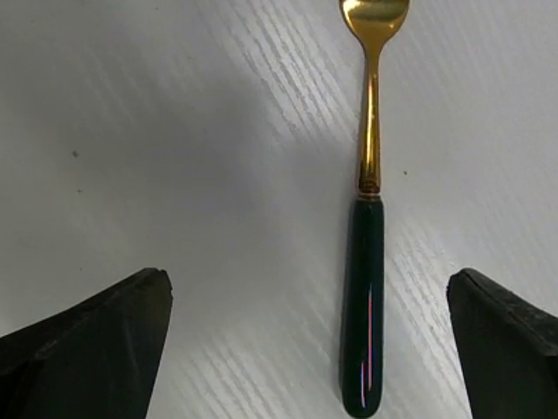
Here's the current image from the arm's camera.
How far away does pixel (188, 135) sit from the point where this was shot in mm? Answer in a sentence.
I'd say 181 mm.
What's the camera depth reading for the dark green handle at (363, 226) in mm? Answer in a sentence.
It's about 187 mm away.
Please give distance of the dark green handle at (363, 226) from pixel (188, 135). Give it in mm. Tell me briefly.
Roughly 66 mm in a straight line.
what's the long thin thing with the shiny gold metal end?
a piece of cutlery
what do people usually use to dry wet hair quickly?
a hair dryer
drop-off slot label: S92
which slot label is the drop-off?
The drop-off slot label is S92.
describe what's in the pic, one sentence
A gold utensil with a dark green handle lies on a whitish wood-grain surface, with two black gripper fingers at the lower edges.
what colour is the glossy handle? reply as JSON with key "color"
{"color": "dark green"}
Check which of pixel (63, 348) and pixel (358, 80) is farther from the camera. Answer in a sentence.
Pixel (358, 80), it's more distant.
